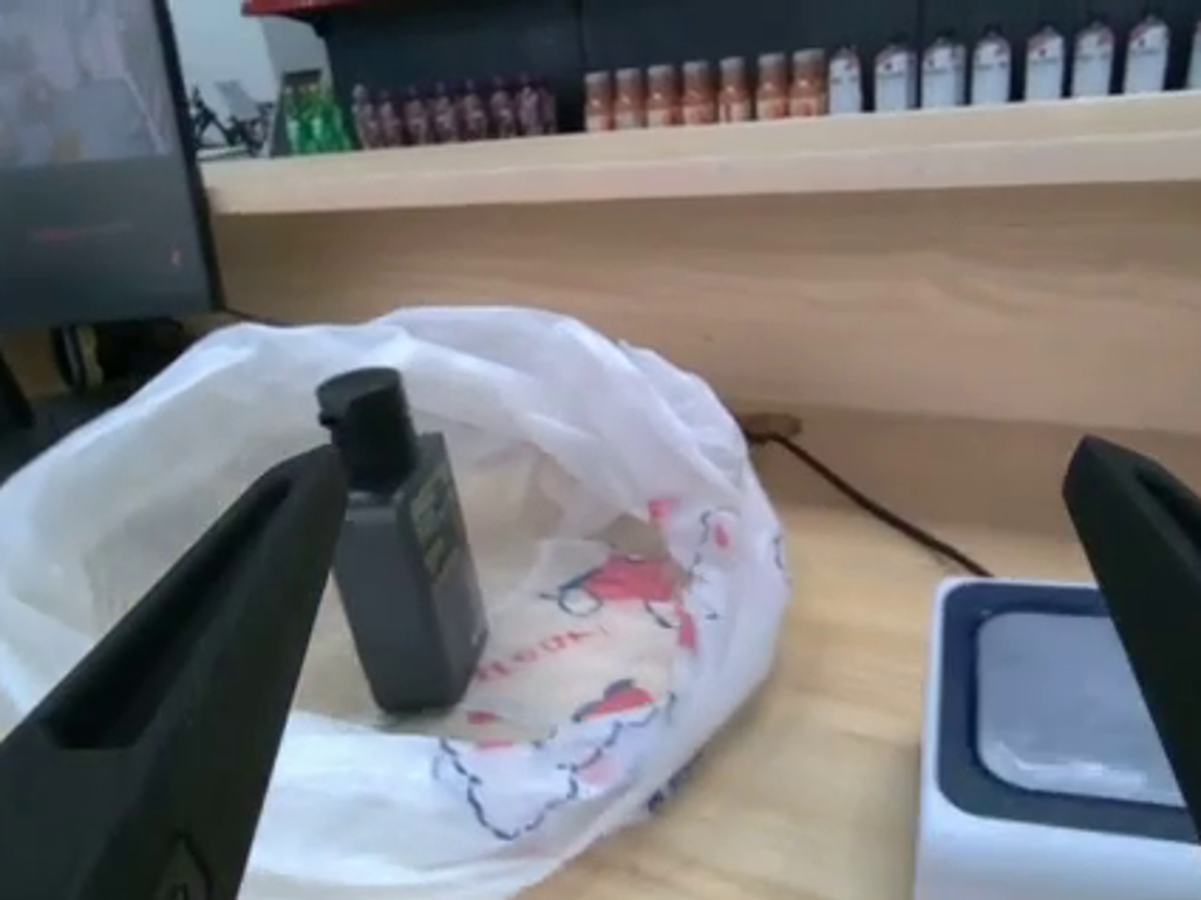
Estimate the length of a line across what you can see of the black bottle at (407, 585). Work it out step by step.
True span ≈ 14.1 cm
Endpoints: (358, 373), (436, 709)
Span in pixels = √((436 - 358)² + (709 - 373)²) = 345 px
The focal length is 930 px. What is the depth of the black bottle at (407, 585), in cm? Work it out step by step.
Depth = focal length × true span / span in pixels = 930 × 14.1 / 345 = 38.0 cm
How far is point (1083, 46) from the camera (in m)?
1.650
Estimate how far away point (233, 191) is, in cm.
62.1
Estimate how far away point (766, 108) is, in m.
1.866
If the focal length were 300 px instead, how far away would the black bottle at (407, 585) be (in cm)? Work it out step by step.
Depth = focal length × true span / span in pixels = 300 × 14.1 / 345 = 12.3 cm
